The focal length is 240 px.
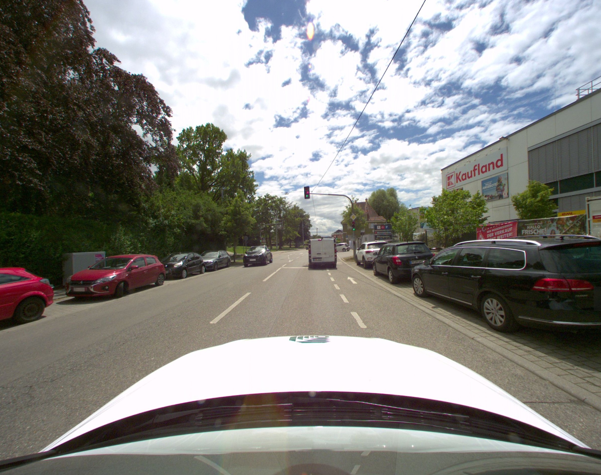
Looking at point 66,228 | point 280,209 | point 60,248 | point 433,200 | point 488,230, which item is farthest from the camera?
point 280,209

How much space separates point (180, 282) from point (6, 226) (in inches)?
252

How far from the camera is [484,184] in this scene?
2786 centimetres

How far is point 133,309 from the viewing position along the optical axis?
6.69m

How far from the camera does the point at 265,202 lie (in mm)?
70841

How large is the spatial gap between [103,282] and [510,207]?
3282cm

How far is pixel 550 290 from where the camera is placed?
3.14 metres

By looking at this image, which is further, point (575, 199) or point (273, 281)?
point (575, 199)

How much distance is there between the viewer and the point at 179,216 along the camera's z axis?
64.8 ft

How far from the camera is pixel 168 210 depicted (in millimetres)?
18754

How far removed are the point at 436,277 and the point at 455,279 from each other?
2.61 feet

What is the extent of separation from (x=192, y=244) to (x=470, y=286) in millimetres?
22580

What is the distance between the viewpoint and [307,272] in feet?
43.9

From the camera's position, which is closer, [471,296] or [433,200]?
[471,296]

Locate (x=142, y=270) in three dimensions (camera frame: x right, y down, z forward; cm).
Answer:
(-650, 134, 1020)

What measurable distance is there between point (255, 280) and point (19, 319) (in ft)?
22.1

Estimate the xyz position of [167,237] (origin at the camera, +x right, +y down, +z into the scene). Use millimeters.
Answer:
(-10556, -7, 19776)

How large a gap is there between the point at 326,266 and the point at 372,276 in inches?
245

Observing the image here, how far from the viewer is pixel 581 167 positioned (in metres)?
18.3

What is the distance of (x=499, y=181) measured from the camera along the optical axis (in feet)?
84.6

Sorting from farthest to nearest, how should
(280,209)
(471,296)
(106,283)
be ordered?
(280,209) > (106,283) > (471,296)

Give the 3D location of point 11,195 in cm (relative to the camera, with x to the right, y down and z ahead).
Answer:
(-2094, -297, 1830)

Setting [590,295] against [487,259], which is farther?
[487,259]
